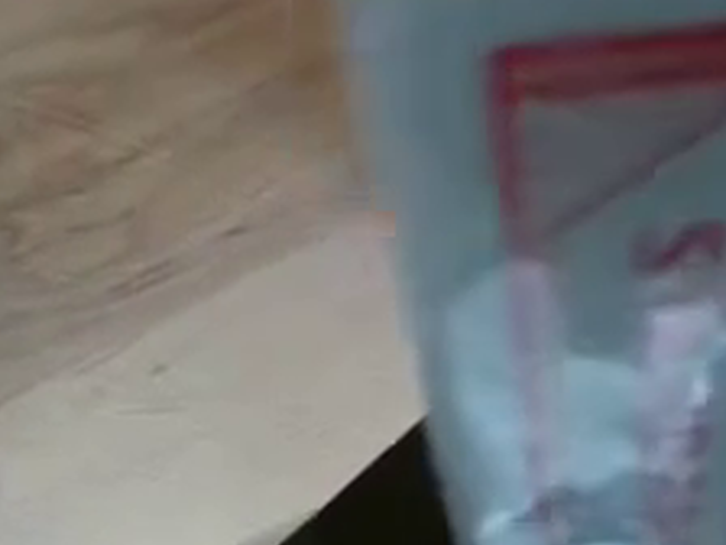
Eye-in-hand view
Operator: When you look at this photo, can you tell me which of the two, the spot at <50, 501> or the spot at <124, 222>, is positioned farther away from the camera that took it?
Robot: spot at <50, 501>
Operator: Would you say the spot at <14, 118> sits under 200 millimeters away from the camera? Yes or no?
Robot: Yes.
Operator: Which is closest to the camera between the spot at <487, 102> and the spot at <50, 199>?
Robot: spot at <487, 102>
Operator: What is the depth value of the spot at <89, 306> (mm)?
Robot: 122
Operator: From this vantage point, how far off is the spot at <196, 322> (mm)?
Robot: 126
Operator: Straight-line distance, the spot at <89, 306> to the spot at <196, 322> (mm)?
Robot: 12
